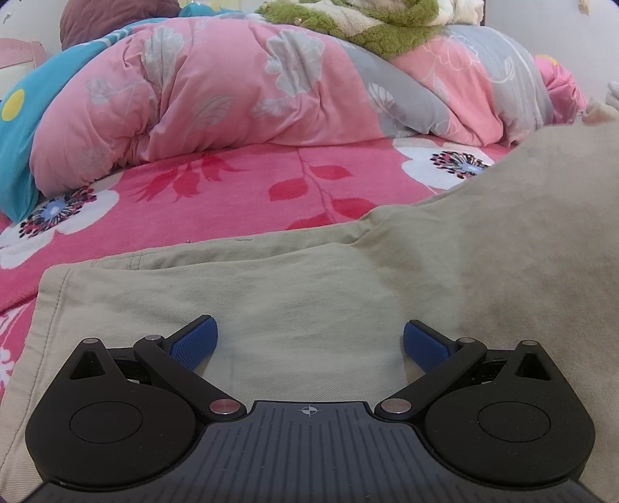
Which object, the pink flowered bed sheet at (240, 182) or the beige garment at (310, 286), has more distance to the camera?

pink flowered bed sheet

I need to know which is nearer the camera, point (404, 376) or point (235, 98).

point (404, 376)

depth of point (170, 50)
Use cm. Digits only.

29

camera-to-point (152, 186) minus camera-to-point (308, 211), in cm? Digits only.

5

Which of these is closer to the viewer: point (313, 321) or point (530, 103)?

point (313, 321)

Could you tell me how far apart point (152, 186) and the beige garment at (310, 286) really are, in cm? Digits only.

28

Distance between point (170, 50) and the pink flowered bed sheet at (240, 182) please
Use cm. Digits only.

22

